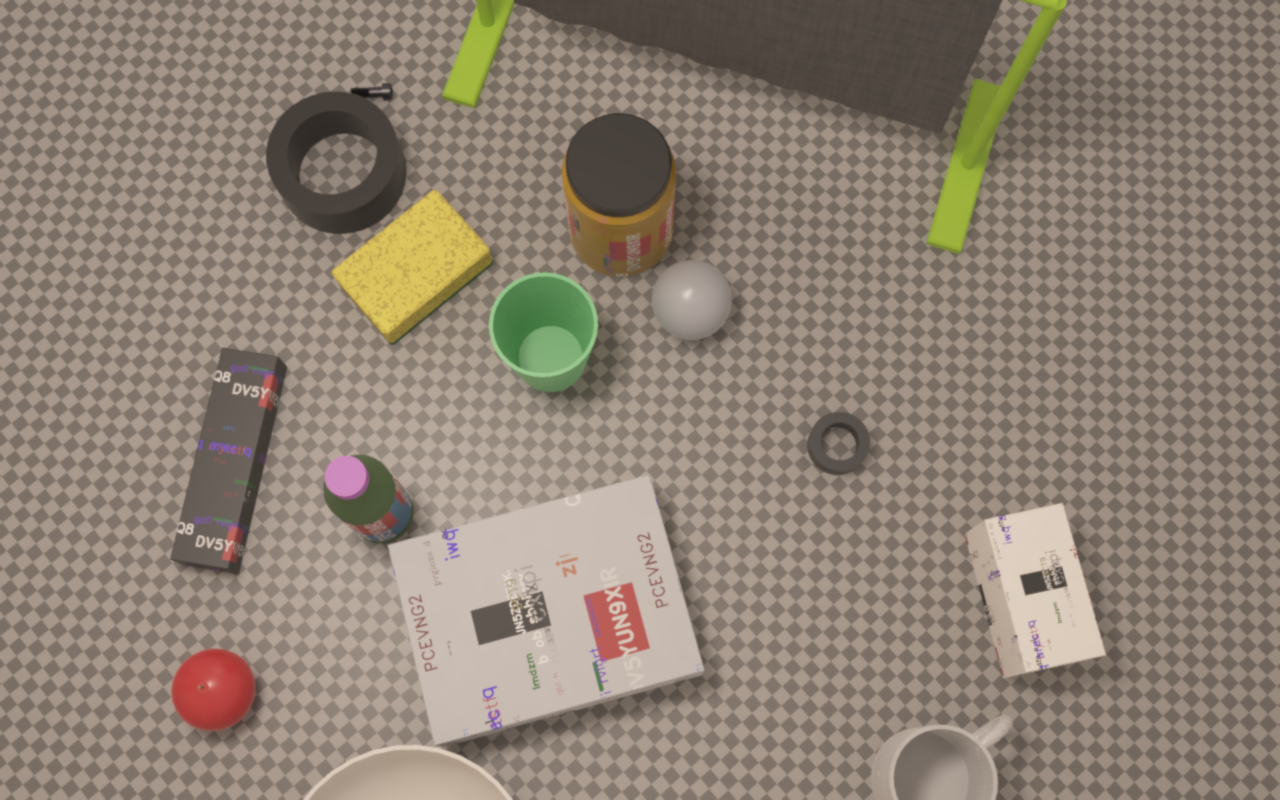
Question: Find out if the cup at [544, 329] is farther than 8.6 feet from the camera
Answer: No.

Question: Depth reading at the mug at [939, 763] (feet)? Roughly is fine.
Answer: Estimated at 4 feet.

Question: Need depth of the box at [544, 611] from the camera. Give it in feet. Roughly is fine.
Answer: Estimated at 4 feet.

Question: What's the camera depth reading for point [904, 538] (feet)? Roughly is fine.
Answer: That's 4 feet.

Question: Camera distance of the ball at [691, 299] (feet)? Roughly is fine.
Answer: About 4 feet from the camera.

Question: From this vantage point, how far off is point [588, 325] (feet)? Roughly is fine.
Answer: I'd estimate 4 feet.

